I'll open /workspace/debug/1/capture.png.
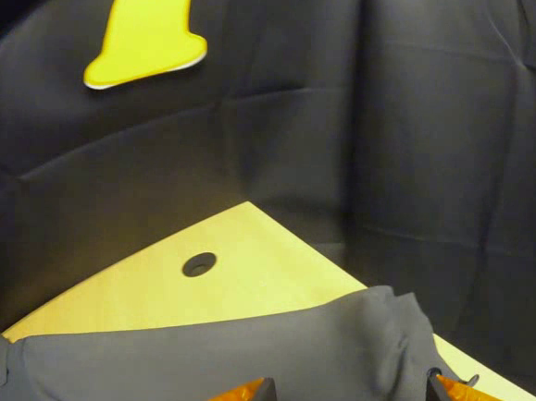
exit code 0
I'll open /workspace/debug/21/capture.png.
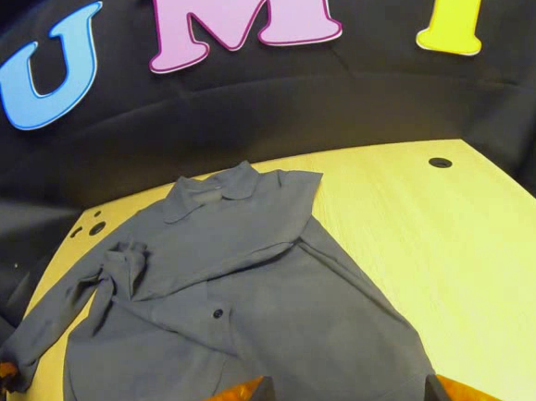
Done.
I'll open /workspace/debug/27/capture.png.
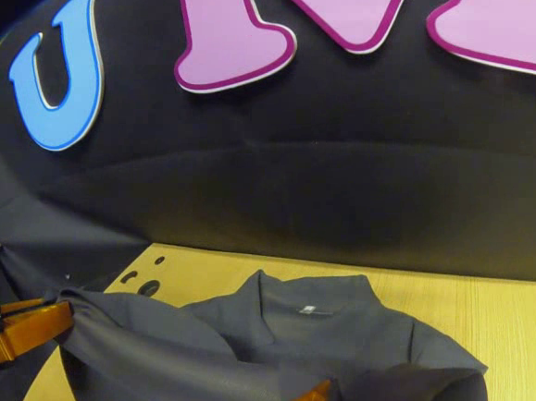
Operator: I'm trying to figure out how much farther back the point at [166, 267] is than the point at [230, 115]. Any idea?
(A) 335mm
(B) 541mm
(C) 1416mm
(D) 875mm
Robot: (A)
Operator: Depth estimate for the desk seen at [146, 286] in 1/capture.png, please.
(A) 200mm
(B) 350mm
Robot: (B)
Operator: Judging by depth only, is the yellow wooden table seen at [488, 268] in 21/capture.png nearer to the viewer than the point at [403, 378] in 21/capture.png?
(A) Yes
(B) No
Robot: (B)
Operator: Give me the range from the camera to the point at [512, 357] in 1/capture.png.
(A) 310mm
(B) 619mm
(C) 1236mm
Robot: (A)
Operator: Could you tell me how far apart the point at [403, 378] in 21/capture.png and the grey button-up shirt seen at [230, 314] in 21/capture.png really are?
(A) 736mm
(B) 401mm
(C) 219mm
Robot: (C)
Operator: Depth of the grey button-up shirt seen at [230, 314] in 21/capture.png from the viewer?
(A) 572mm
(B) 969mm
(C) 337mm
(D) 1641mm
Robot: (C)
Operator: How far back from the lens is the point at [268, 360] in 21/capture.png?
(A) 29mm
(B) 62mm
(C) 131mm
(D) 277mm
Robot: (D)
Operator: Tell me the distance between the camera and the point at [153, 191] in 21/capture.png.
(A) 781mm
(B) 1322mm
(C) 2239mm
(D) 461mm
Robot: (A)
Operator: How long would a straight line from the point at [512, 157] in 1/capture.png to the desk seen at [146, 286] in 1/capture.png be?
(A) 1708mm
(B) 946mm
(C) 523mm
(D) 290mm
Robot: (C)
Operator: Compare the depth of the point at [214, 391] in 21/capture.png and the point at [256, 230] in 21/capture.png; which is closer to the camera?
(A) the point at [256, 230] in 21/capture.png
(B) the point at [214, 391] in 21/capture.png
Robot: (B)
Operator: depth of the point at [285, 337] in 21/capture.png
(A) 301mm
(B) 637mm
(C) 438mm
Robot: (A)
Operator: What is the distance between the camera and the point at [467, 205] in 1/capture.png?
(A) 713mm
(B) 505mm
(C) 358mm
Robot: (C)
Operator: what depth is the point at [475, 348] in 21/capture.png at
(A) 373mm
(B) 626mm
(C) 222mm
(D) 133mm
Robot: (C)
